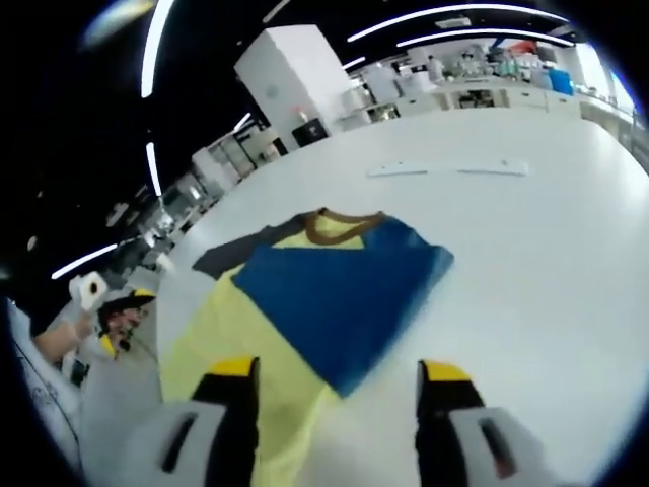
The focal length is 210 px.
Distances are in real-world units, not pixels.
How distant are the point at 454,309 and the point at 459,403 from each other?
0.324 feet

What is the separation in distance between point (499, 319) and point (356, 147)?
2.106 ft

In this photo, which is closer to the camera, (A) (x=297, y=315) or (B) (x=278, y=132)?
(A) (x=297, y=315)

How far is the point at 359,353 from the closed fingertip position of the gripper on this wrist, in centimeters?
2.8

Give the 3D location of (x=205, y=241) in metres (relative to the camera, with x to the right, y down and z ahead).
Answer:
(-0.508, -0.078, 0.720)

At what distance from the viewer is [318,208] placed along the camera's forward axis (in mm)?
391

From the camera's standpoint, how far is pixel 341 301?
19.9 cm

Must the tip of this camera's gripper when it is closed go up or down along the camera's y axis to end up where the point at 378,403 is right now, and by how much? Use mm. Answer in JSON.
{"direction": "down", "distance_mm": 43}

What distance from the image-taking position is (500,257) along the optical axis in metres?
0.15

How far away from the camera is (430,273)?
0.17 m

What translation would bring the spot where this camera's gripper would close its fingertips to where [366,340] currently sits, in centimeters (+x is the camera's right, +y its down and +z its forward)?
(1.3, 0.6, 2.9)

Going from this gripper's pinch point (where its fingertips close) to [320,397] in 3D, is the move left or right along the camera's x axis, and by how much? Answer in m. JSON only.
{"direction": "left", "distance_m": 0.022}

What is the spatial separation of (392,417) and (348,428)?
0.03 metres

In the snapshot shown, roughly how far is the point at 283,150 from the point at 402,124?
9.982 ft

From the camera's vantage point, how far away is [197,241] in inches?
32.42

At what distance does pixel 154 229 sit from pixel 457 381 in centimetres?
655.3

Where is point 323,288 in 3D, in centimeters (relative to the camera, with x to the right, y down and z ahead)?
(-1.2, 2.8, 22.4)

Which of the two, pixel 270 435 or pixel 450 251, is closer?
pixel 270 435

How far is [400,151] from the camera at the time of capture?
0.43m

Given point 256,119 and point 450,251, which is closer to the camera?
point 450,251

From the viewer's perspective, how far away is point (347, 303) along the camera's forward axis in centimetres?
19.3

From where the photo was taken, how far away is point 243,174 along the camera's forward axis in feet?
17.79

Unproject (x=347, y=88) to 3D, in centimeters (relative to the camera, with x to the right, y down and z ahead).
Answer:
(17.7, -255.2, 237.0)

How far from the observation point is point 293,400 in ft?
0.48

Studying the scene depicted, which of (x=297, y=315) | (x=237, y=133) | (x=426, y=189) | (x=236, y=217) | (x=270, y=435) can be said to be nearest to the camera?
(x=270, y=435)

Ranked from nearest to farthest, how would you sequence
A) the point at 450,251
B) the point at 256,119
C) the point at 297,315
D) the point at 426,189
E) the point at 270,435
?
1. the point at 270,435
2. the point at 450,251
3. the point at 297,315
4. the point at 426,189
5. the point at 256,119

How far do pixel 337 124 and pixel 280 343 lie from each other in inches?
114.55
